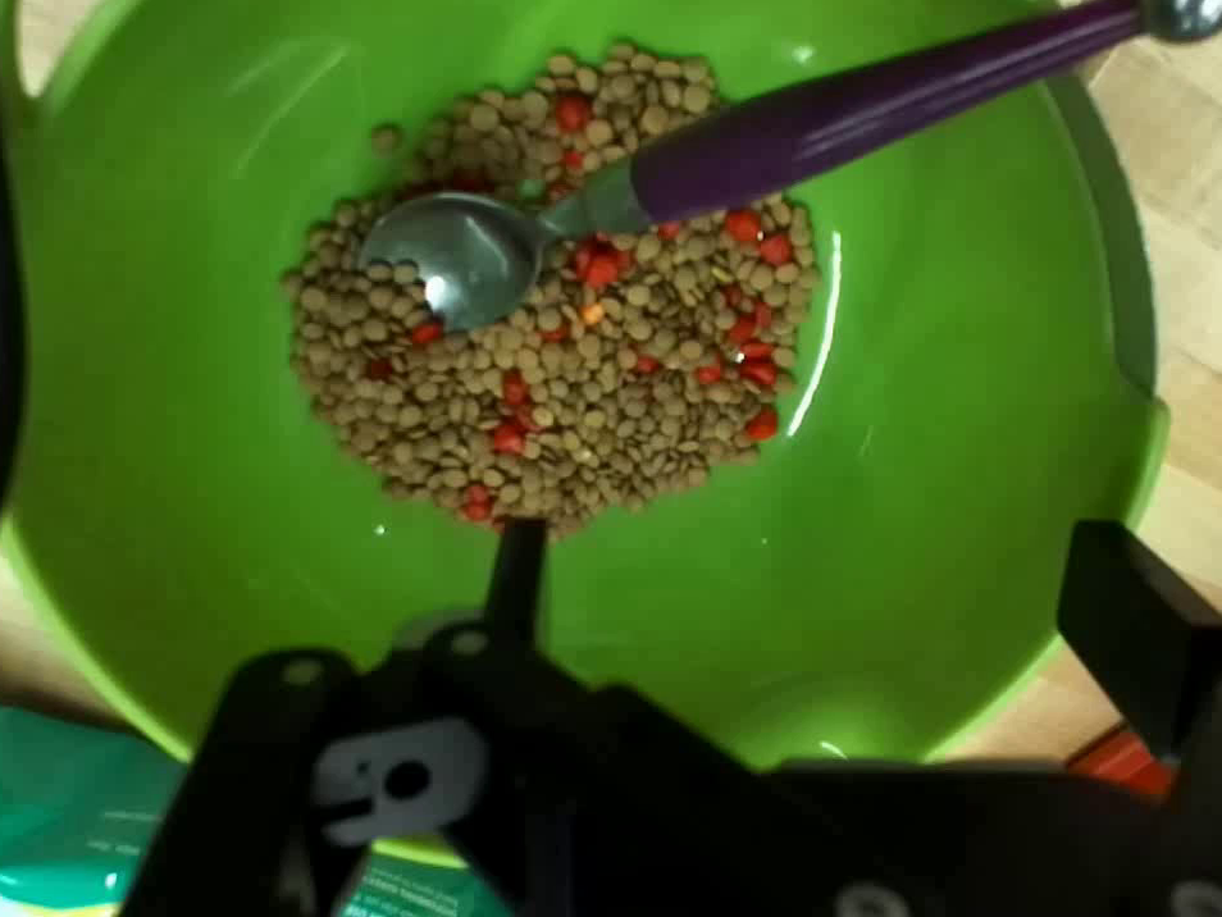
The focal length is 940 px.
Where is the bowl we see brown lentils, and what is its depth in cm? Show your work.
Position in the image: (587, 378)
Opposite edges: (308, 402), (793, 199)
Size in the image = sqrt((793 - 308)**2 + (402 - 199)**2) = 526 px
True size ~ 11.9 cm
Distance from the camera = focal length * true size / size in the image = 940 * 11.9 / 526 = 21.3 cm
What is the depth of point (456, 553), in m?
0.24
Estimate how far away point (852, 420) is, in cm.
22.6
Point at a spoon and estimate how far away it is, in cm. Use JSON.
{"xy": [803, 136], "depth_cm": 11.3}
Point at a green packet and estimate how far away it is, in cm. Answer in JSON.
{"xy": [12, 788], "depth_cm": 25.0}
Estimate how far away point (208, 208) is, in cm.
18.0
